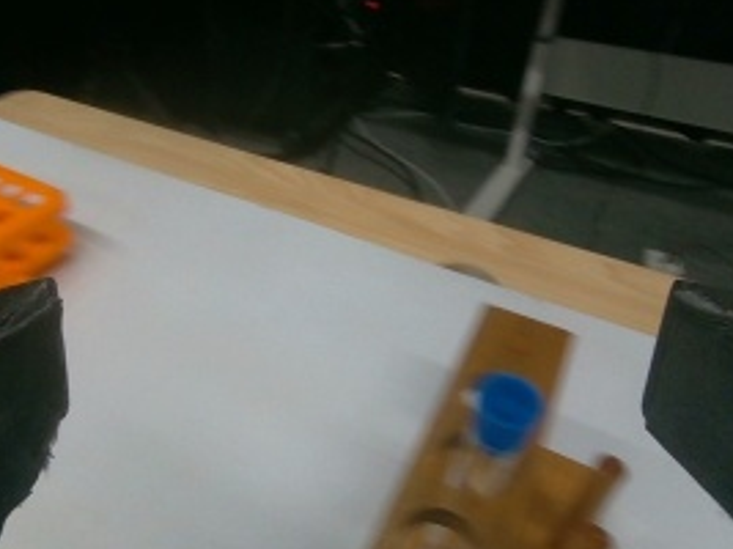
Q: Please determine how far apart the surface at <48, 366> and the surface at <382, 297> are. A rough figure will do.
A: about 12 inches
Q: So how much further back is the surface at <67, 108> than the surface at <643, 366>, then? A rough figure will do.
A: about 10 inches
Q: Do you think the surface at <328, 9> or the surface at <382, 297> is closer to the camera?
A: the surface at <382, 297>
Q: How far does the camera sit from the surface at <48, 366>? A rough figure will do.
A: about 3 inches
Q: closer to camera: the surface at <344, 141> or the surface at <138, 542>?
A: the surface at <138, 542>
